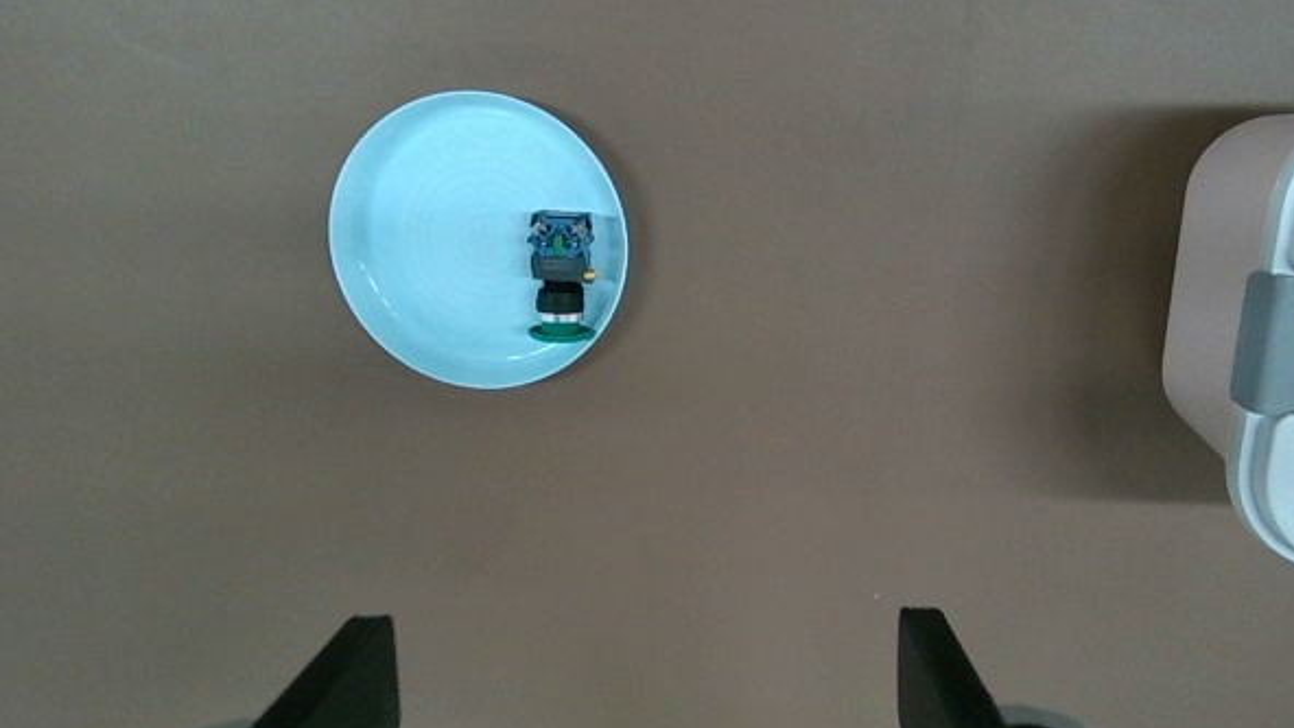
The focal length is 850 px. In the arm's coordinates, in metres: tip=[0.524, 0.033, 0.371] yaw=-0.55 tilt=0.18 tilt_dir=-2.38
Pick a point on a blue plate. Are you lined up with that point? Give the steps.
Blue plate: pixel (418, 263)
Where the gripper would land: (718, 245)
Error right in the image ≈ -0.190 m
Error up in the image ≈ -0.010 m
Image right, in the arm's axes = (cos(yaw), sin(yaw)) = (cos(-0.55), sin(-0.55)) = (0.853, -0.523)
Image up, in the arm's axes = (-sin(yaw), cos(yaw)) = (0.523, 0.853)
Move = error right · image right + error up · image up = -0.190 · (0.853, -0.523) + (-0.010) · (0.523, 0.853) = (-0.167, 0.091) m
Target = tip + move = (0.524, 0.033) + (-0.167, 0.091) = (0.357, 0.124) m
Distance to move = √((-0.167)² + 0.091²) = 0.190 m
Lined up (within 0.02 m)? 0.190 ≥ 0.02, so no
